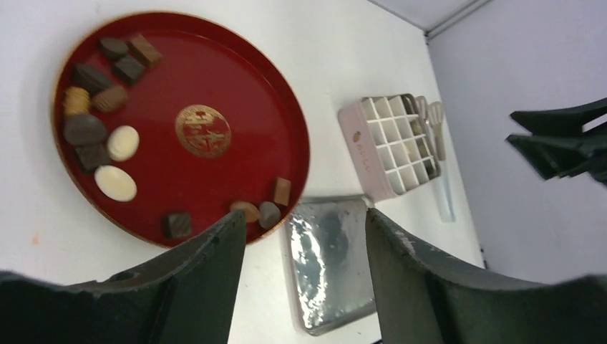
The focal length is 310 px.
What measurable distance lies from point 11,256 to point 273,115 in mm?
325

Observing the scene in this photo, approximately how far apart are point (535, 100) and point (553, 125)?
0.365 m

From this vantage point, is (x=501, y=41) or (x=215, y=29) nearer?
(x=215, y=29)

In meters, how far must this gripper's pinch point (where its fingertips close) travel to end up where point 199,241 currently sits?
0.061

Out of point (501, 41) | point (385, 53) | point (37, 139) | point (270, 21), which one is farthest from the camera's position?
point (501, 41)

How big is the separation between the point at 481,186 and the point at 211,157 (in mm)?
750

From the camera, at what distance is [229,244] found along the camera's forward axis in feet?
0.363

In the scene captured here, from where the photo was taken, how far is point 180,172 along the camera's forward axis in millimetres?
358

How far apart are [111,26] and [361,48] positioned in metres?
0.477

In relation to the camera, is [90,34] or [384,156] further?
[384,156]

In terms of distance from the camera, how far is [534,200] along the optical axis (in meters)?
0.746

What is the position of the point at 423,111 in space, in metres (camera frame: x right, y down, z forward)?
(0.249, -0.133, 0.668)

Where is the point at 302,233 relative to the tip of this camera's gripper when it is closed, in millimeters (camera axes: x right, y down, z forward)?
(-7, 68, 295)

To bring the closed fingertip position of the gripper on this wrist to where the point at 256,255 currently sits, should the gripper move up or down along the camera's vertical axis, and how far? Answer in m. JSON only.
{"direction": "down", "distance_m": 0.087}

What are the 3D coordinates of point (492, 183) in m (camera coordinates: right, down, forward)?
(0.492, 0.027, 0.818)

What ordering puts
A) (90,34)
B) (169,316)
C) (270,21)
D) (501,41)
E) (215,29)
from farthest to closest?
(501,41)
(270,21)
(215,29)
(90,34)
(169,316)

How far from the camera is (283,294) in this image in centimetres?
40.3

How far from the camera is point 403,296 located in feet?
0.278

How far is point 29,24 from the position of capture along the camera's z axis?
0.306 meters

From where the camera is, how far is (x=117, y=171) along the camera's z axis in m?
0.303

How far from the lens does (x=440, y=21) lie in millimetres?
907

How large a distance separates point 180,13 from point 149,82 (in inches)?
3.99

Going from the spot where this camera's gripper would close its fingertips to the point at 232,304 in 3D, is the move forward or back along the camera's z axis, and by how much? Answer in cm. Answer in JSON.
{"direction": "back", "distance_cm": 3.1}

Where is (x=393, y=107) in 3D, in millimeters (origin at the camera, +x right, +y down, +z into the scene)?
(168, -130, 611)

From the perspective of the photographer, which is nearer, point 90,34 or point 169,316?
point 169,316

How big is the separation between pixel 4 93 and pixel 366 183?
46.9 centimetres

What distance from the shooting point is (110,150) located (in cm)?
31.0
